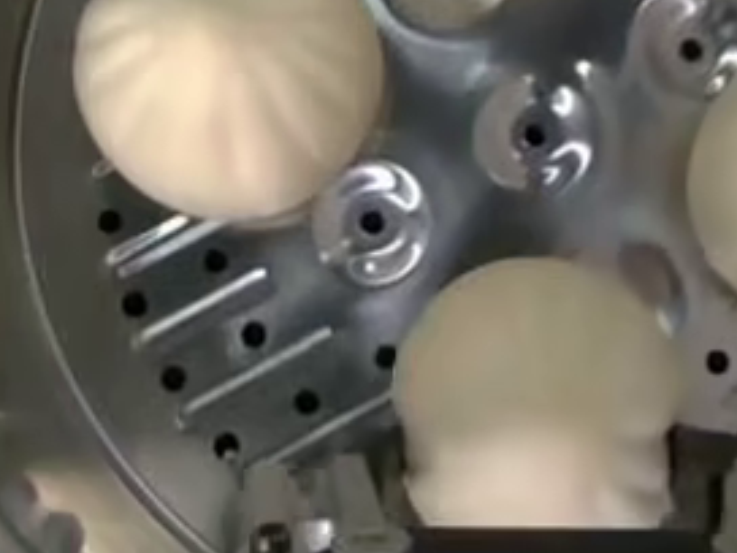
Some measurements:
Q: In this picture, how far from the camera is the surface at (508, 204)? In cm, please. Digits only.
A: 24.2
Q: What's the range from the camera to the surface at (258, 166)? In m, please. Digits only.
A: 0.212
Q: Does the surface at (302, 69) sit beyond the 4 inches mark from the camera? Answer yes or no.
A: Yes
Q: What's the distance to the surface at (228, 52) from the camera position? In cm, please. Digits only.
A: 20.0
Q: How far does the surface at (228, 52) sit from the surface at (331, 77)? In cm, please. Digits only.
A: 2.5
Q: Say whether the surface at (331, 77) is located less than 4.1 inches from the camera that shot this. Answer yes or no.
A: No
